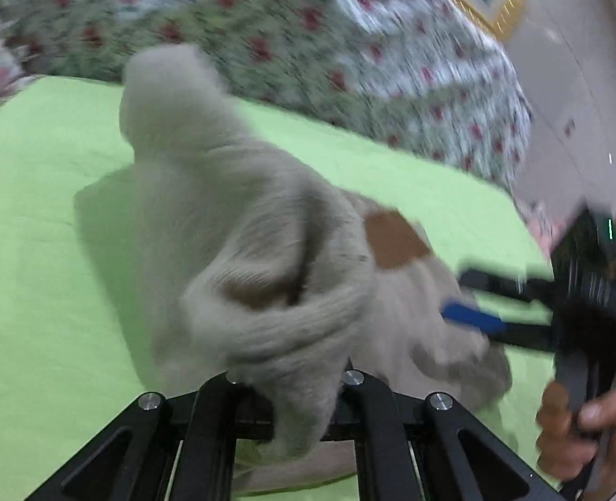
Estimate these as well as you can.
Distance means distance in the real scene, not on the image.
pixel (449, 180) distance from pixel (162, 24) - 25.5 inches.
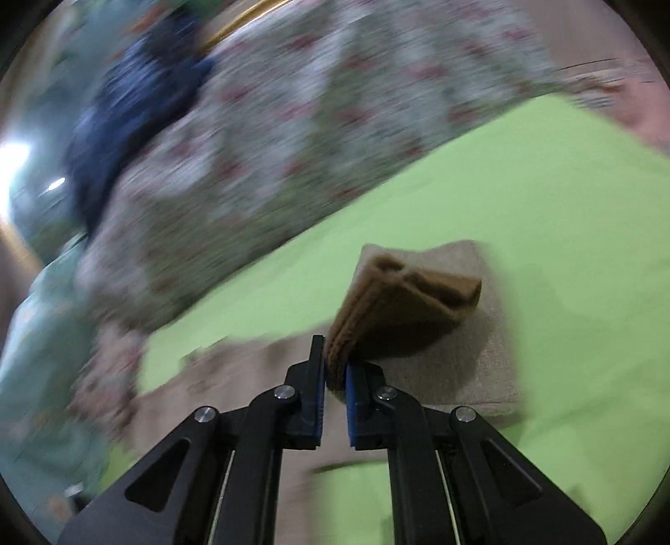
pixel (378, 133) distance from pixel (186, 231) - 15.9 inches.
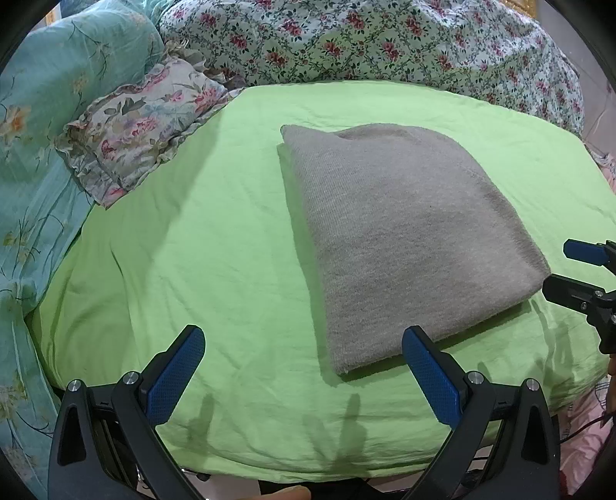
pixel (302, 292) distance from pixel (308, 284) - 0.4 inches.
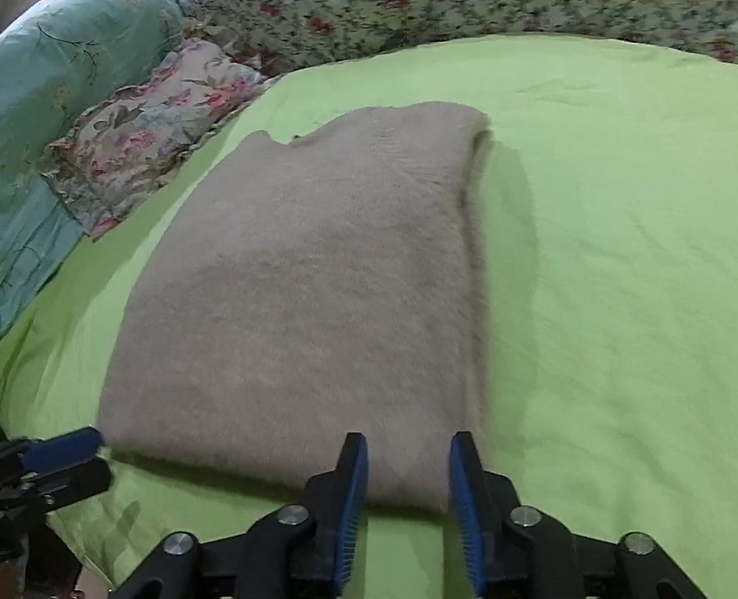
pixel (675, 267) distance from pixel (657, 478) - 4.6 inches.
